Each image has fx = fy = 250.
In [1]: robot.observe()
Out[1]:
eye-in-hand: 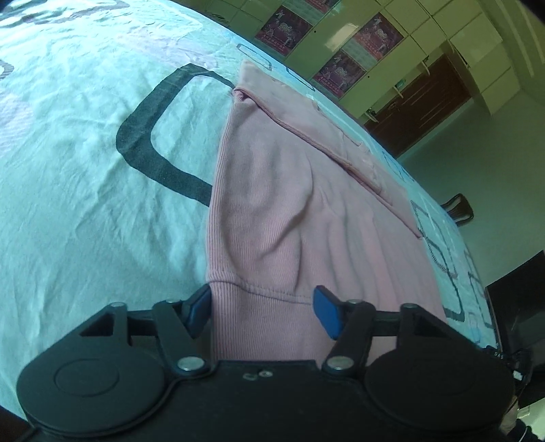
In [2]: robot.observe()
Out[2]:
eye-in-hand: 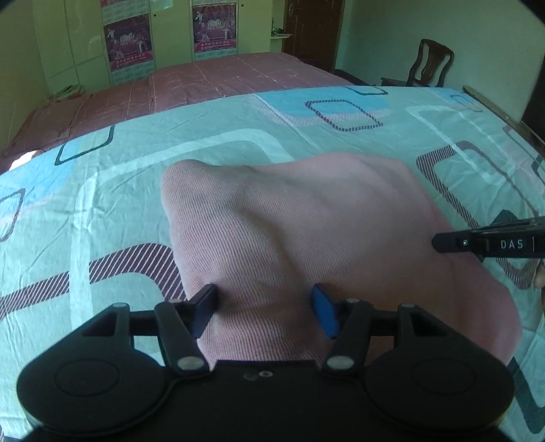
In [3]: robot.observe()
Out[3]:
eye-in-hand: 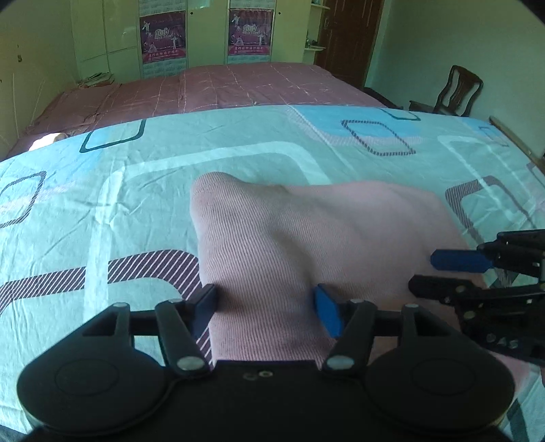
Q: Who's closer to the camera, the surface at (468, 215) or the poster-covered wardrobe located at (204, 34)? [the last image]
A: the surface at (468, 215)
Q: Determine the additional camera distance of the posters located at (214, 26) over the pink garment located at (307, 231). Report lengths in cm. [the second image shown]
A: 144 cm
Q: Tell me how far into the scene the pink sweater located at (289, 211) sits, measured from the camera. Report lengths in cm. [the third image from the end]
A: 23 cm
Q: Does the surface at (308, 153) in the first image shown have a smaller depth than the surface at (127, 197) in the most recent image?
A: no
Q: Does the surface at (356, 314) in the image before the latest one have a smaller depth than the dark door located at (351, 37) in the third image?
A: yes
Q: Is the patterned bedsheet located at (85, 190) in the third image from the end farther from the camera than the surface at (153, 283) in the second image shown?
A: no
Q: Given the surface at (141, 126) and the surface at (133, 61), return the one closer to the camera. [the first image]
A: the surface at (141, 126)
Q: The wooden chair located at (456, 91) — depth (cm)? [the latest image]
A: 161 cm
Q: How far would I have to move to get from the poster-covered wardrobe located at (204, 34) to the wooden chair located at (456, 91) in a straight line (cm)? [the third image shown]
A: 233 cm
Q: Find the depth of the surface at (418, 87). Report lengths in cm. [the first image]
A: 252 cm
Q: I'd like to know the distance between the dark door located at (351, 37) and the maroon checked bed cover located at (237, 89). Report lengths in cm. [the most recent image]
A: 231 cm
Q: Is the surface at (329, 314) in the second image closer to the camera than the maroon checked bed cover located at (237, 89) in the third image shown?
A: yes
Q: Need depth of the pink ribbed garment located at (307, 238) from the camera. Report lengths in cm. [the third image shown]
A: 17 cm
